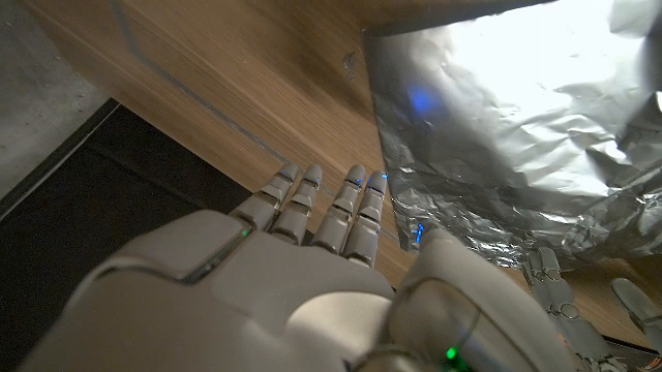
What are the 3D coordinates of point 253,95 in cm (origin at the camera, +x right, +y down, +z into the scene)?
(-10.1, -11.3, 28.5)

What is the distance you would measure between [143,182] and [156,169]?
0.037m

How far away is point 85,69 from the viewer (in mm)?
457

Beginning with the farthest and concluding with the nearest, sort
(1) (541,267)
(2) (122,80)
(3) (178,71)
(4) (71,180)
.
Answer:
1. (4) (71,180)
2. (2) (122,80)
3. (3) (178,71)
4. (1) (541,267)

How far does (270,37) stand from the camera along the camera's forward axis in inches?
8.24

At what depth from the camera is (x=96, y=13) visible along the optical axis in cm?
29.8

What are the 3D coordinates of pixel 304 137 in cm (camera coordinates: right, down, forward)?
(-4.1, -6.9, 30.6)

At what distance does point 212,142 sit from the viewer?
45.4 cm

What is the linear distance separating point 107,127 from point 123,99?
0.322 feet

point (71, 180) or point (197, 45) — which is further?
point (71, 180)

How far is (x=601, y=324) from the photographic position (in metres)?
0.340

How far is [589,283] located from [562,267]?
0.050 meters

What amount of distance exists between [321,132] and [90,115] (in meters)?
0.619

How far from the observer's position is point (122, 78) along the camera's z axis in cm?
41.2

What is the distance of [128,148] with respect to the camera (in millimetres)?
535

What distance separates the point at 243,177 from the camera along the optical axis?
53.7cm

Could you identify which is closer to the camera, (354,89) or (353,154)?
(354,89)

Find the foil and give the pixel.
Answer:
[517, 115]
